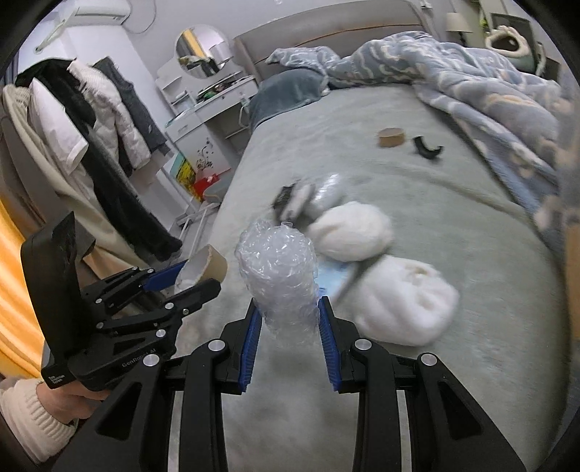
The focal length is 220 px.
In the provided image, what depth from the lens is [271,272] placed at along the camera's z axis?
87 millimetres

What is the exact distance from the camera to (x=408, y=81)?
580mm

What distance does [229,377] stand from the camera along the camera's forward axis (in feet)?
0.201

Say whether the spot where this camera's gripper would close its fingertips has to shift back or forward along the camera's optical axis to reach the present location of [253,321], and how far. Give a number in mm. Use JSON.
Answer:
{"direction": "back", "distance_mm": 35}

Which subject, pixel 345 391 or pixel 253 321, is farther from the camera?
pixel 253 321

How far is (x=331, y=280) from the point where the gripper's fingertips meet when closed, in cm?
6.2

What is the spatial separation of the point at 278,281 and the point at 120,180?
0.768 m

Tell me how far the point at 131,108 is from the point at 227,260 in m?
1.045

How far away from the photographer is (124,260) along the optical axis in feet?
1.956

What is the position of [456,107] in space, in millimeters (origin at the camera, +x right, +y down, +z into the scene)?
(296, -244, 254)

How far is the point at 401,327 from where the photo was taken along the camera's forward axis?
0.113 m

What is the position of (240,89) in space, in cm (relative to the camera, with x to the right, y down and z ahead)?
(-34.3, -108.2, 125.3)

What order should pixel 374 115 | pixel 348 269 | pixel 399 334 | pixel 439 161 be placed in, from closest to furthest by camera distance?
pixel 399 334 < pixel 348 269 < pixel 439 161 < pixel 374 115

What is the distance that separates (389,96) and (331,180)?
540mm

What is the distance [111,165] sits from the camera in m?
0.535

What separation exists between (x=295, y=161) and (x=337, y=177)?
0.178 metres

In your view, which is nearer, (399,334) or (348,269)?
(399,334)

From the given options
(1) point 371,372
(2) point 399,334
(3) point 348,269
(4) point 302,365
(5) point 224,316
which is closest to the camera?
(1) point 371,372

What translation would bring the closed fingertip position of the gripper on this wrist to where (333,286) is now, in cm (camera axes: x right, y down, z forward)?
(3.4, -0.3, 4.6)

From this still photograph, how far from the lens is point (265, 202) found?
1.141ft

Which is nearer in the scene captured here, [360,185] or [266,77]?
[360,185]

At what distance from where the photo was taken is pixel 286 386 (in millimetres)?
146

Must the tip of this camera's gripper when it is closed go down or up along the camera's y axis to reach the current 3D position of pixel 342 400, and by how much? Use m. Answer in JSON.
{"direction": "down", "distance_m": 0.071}

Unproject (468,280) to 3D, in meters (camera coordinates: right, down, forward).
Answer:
(0.147, 0.030, 0.137)

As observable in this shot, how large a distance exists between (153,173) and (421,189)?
136.0cm

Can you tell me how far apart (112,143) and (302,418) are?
1.187 m

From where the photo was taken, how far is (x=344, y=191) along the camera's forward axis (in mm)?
283
